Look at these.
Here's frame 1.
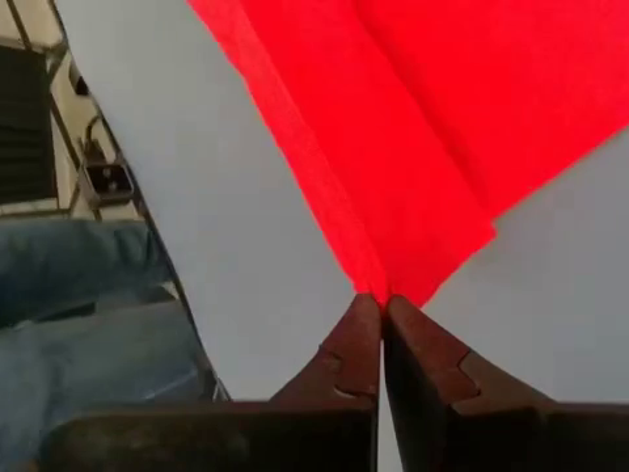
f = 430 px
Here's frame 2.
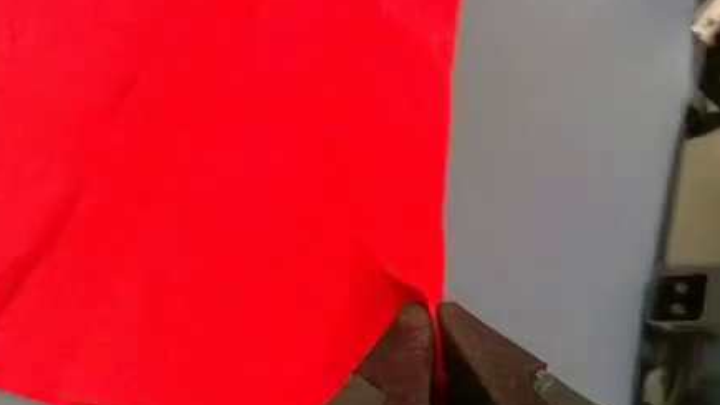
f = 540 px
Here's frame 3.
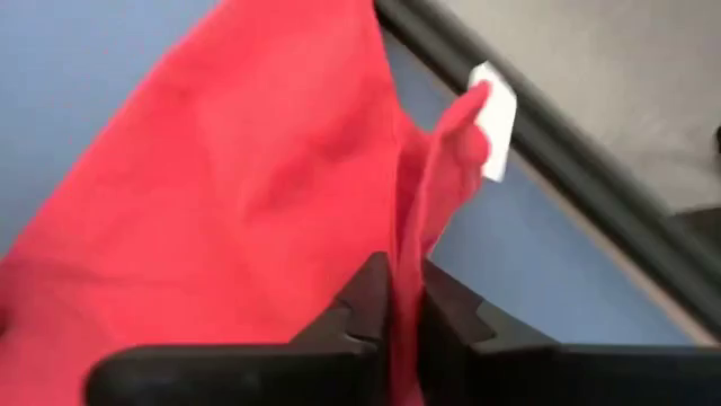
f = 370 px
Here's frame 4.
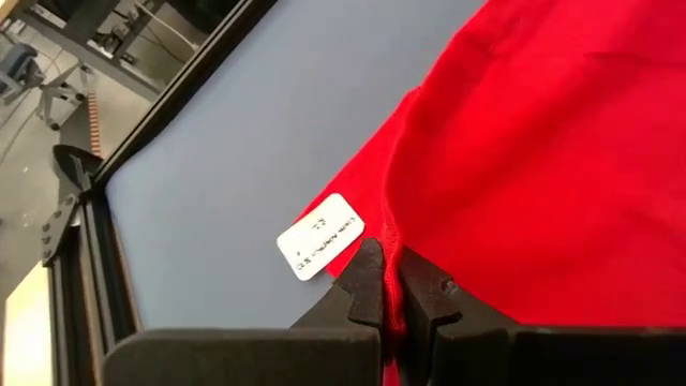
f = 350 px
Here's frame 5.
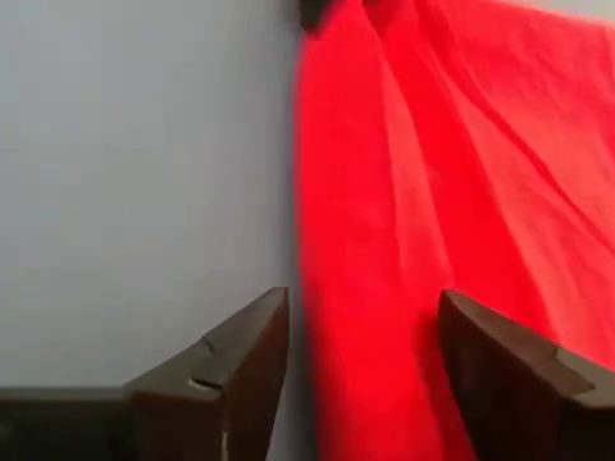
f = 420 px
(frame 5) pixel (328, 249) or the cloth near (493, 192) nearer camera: pixel (328, 249)
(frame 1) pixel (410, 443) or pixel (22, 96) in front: pixel (410, 443)
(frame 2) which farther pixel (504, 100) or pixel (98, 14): pixel (504, 100)
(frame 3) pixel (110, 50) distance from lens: 8.2 inches
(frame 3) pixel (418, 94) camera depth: 7.2 inches
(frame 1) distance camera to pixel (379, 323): 3.5 inches
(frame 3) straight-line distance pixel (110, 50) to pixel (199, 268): 5.5 inches
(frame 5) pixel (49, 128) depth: 5.4 inches
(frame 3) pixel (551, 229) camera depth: 6.6 inches
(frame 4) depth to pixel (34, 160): 117.4 inches
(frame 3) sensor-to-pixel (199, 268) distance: 6.9 inches
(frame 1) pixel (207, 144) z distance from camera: 16.6 inches
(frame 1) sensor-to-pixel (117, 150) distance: 20.5 inches
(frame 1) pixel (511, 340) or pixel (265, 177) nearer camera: pixel (511, 340)
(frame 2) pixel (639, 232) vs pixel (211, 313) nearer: pixel (211, 313)
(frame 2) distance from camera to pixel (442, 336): 3.4 inches
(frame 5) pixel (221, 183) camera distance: 5.6 inches
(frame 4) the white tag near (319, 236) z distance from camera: 8.8 inches
